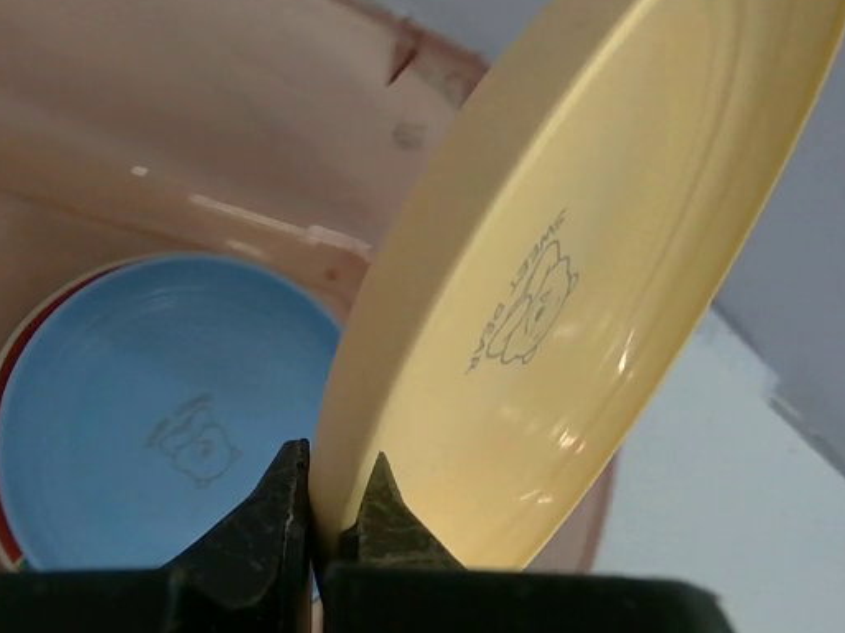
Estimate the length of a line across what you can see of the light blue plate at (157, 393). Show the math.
Actual size ≈ 18.9 cm
Edges: (12, 530), (286, 280)
Apparent size = √((286 − 12)² + (530 − 280)²) = 371 px
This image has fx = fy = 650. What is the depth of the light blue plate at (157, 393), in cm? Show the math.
Distance = focal length × actual size ÷ apparent size = 650 × 18.9 ÷ 371 = 33.1 cm
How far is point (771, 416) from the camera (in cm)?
65.0
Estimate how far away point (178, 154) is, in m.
0.397
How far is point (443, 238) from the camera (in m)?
0.093
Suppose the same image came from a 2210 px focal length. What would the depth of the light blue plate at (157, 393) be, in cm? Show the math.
Distance = focal length × actual size ÷ apparent size = 2210 × 18.9 ÷ 371 = 112.6 cm
